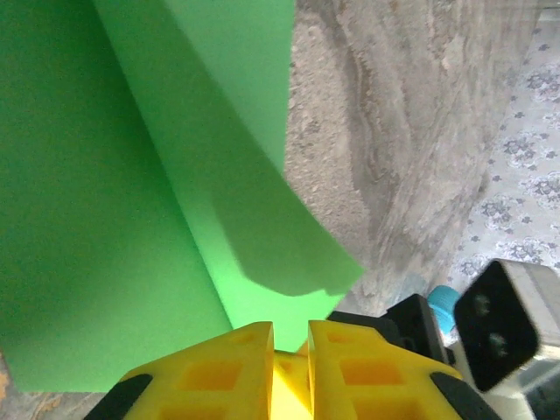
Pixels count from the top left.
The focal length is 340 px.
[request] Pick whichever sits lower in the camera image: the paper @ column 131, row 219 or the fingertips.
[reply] the fingertips
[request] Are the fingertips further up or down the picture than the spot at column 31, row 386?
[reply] up
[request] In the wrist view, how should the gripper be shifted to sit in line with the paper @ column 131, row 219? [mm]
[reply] 43 to the left, 29 up
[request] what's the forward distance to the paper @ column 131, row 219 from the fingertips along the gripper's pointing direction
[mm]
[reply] 14
